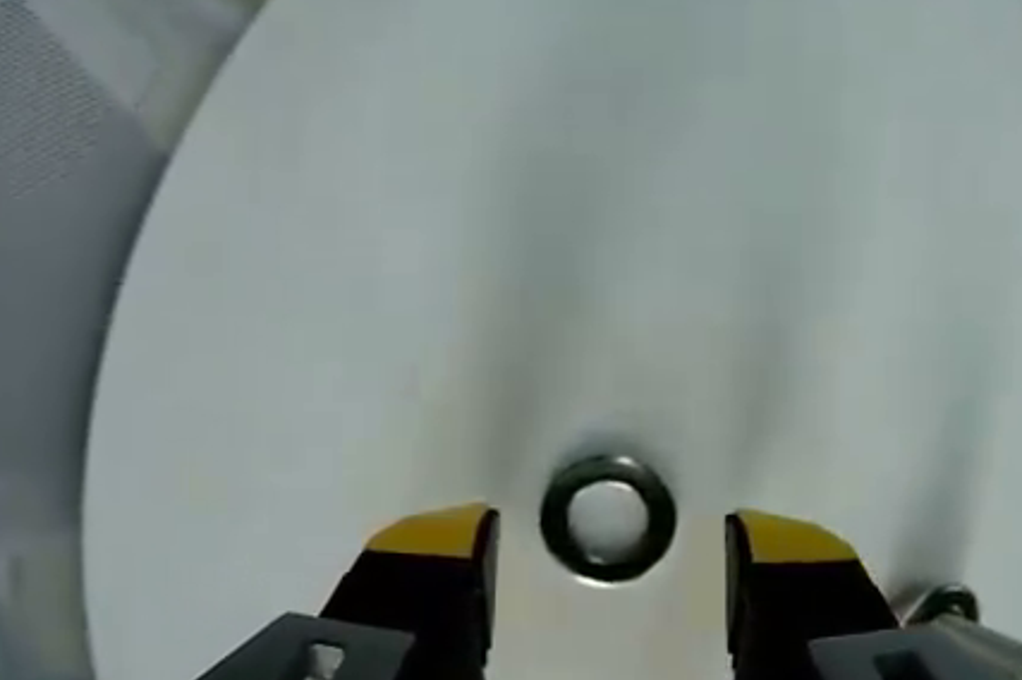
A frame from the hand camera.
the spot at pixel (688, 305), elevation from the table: 0 inches.
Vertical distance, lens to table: 5 inches.
